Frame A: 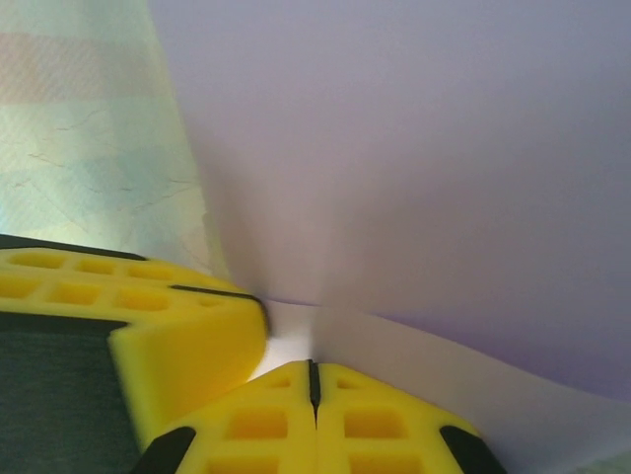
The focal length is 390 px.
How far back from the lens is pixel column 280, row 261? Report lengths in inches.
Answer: approximately 4 inches
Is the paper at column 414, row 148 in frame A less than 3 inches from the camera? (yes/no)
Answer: yes
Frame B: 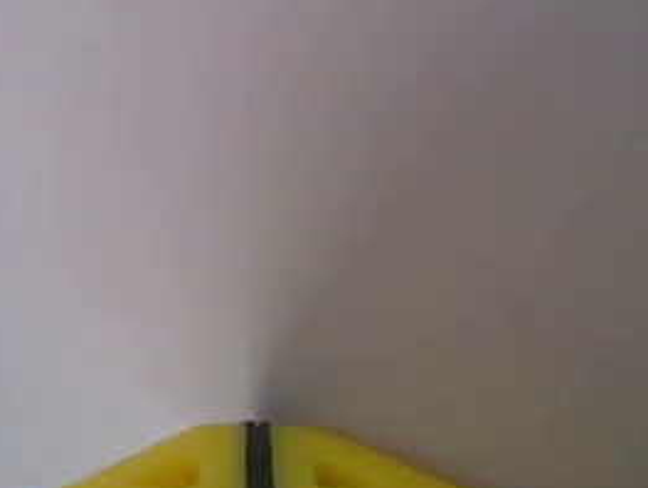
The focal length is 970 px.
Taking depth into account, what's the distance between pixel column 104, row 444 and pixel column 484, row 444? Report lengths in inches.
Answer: approximately 2 inches
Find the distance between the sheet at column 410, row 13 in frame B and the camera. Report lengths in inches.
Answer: approximately 3 inches
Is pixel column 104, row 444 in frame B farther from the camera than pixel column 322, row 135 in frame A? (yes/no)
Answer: yes
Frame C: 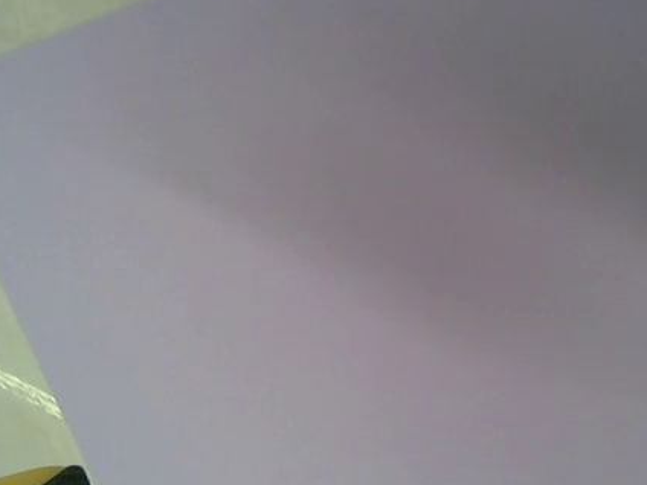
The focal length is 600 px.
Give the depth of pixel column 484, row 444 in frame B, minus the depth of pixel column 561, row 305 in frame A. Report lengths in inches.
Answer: 1 inch
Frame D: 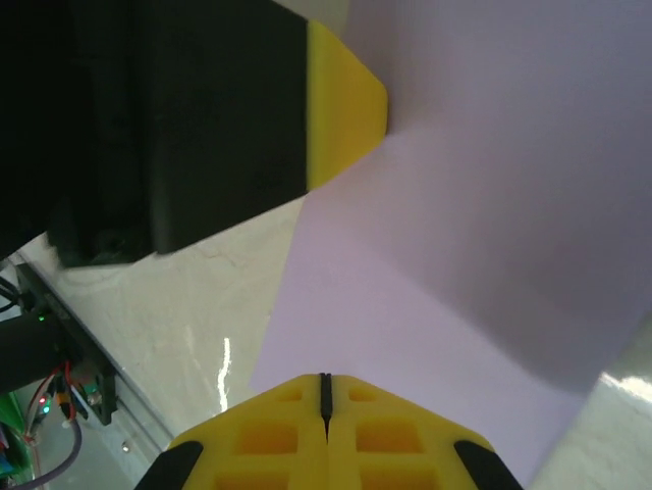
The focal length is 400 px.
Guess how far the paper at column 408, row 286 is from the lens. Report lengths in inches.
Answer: approximately 5 inches
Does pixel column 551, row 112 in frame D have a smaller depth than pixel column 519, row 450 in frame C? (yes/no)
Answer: yes
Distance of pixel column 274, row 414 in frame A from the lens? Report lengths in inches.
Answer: approximately 3 inches
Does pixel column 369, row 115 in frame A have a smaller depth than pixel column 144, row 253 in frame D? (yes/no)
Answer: yes
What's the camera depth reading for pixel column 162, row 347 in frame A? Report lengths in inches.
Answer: approximately 3 inches
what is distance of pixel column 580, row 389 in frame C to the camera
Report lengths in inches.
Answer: approximately 5 inches
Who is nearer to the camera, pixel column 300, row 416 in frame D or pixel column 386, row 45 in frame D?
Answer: pixel column 300, row 416 in frame D
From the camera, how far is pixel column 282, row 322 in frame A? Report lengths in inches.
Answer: approximately 4 inches
